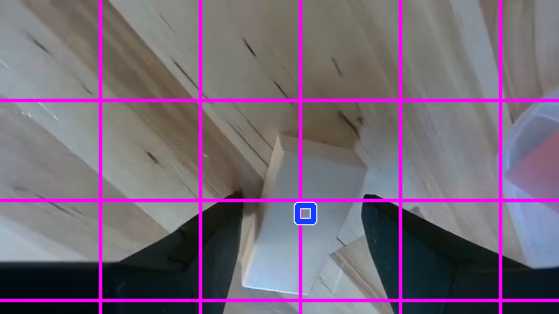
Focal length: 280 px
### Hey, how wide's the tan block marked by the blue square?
~29mm

